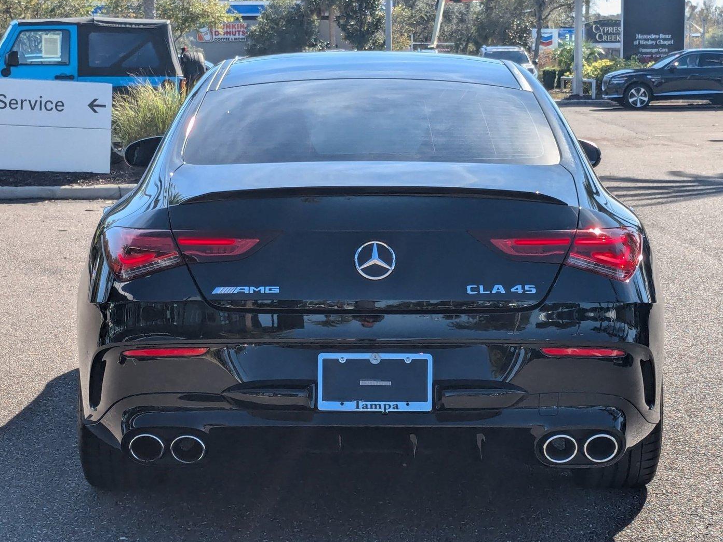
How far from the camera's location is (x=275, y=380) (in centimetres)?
297

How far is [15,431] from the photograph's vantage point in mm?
4372

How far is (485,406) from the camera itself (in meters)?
2.97

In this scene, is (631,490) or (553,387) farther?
(631,490)

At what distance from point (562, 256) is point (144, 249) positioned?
124 cm

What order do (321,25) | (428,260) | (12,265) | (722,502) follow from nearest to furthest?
(428,260)
(722,502)
(12,265)
(321,25)

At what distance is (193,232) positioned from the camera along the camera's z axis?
2.99 m

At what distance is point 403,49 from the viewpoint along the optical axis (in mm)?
58276

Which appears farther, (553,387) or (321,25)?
(321,25)

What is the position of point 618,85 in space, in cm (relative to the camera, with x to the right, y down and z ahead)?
(721, -518, 2843)

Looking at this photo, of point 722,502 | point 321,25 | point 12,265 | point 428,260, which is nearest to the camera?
point 428,260

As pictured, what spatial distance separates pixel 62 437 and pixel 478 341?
7.04ft

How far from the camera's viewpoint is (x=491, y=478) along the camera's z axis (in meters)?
3.84

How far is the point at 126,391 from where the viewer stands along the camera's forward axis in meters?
3.07

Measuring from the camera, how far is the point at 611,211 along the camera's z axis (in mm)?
3226

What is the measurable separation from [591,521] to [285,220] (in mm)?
1482

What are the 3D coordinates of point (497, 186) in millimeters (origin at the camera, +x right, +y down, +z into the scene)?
(411, -255, 3066)

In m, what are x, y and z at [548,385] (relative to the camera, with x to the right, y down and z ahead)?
(0.55, 0.34, 2.99)

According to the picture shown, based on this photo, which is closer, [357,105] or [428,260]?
[428,260]

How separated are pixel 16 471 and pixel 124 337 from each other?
4.06 ft

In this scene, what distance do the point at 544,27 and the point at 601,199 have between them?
205ft

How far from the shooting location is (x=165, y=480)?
3760 mm

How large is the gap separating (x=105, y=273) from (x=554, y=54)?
43.9 m
